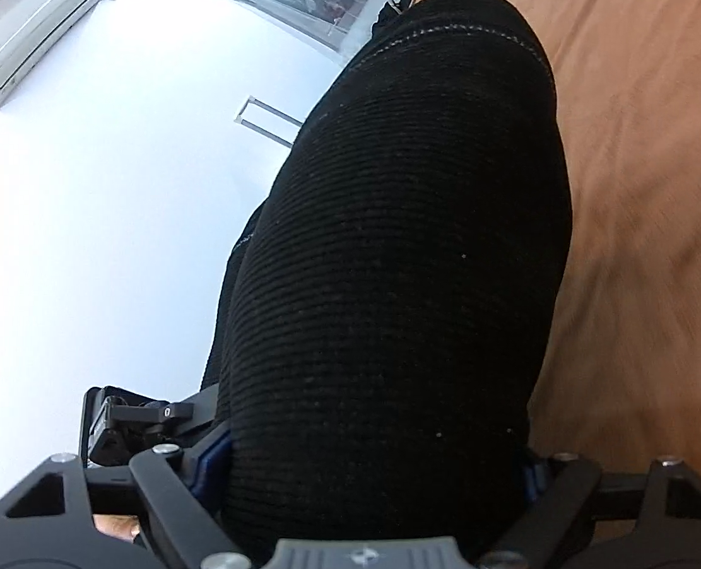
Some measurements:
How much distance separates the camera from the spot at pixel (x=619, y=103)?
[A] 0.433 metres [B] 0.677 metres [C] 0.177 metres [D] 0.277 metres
[D]
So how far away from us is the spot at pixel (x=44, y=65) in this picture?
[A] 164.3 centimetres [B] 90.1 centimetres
[A]
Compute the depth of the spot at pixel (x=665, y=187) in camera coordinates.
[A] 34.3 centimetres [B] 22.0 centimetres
[B]
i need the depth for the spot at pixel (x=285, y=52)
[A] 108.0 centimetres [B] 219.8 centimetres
[B]
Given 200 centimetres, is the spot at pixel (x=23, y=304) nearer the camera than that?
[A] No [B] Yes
[B]
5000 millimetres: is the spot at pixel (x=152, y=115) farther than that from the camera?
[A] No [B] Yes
[A]
